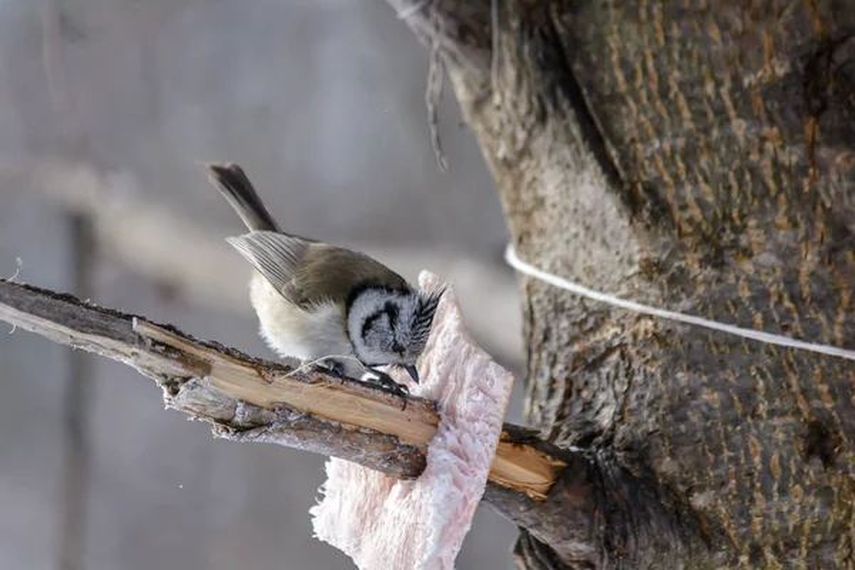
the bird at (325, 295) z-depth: 50 centimetres
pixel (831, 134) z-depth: 37 centimetres
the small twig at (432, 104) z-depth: 45 centimetres
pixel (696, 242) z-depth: 39 centimetres
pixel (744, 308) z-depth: 38 centimetres
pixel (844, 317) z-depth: 37 centimetres
